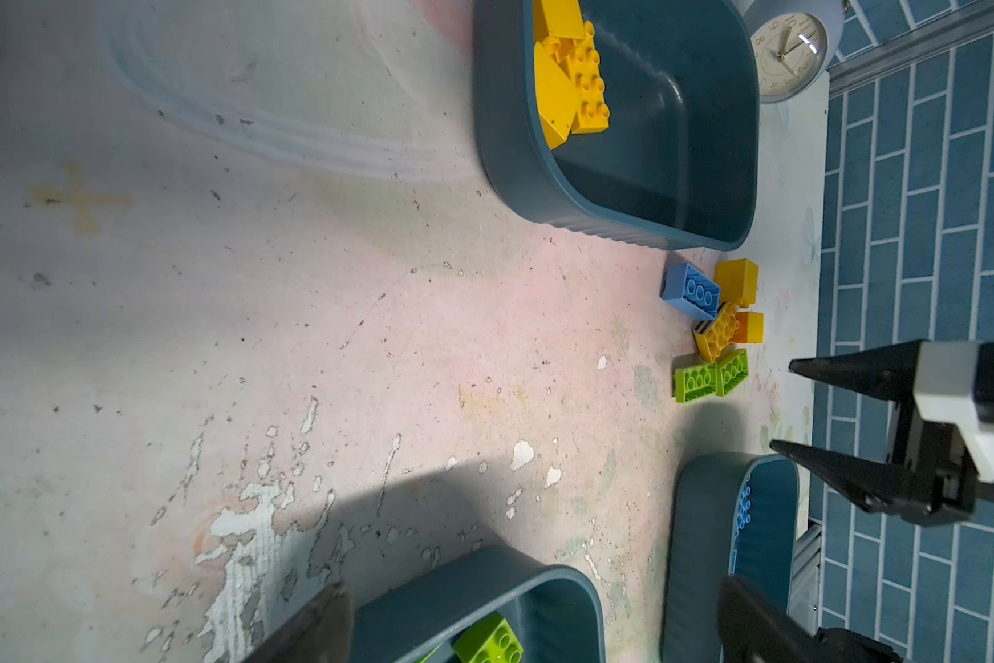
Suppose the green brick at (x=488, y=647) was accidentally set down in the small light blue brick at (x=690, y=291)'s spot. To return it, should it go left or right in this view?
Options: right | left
left

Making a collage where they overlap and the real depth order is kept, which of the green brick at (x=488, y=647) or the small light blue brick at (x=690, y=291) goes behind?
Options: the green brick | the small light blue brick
the small light blue brick

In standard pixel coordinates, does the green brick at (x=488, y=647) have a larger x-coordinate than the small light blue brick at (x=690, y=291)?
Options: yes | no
no

